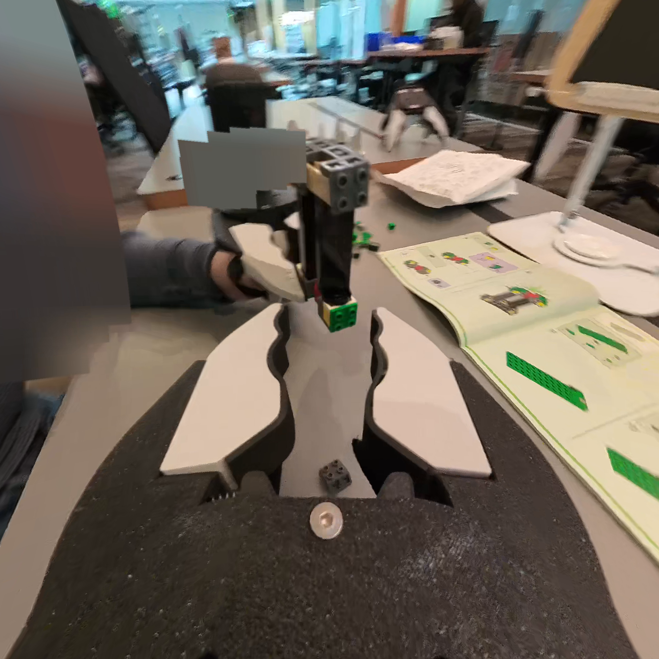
Relative to the camera, the surface at 482,95 sits at a depth of 4.344 m.
Looking through the camera, the small grey brick at 335,476 is about 0.187 m away.
The depth of the build at 331,249 is 0.128 m.
Of the pair the surface at 230,453 and the surface at 584,228, the one farther out is the surface at 584,228.
The small grey brick at 335,476 lies at a distance from the build at 331,249 of about 0.148 m.
The depth of the surface at 332,50 is 4.567 m.
Of the surface at 418,520 and the surface at 486,13, the one sitting further away is the surface at 486,13.
The surface at 507,166 is at a depth of 0.484 m.
